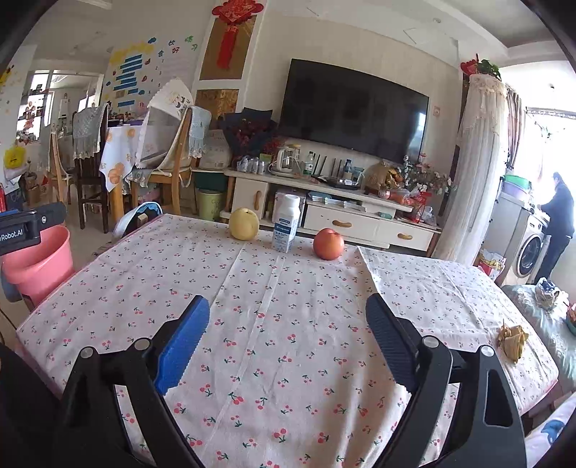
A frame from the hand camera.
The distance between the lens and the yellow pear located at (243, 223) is 537 millimetres.
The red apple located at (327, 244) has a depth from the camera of 525 millimetres.
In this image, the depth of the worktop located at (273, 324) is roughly 318 millimetres.
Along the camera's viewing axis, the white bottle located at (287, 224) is 515 millimetres out.
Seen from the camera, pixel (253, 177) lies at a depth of 1521 millimetres.
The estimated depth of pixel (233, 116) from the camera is 1527 millimetres.
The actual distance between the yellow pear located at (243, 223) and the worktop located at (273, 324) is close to 291 millimetres.
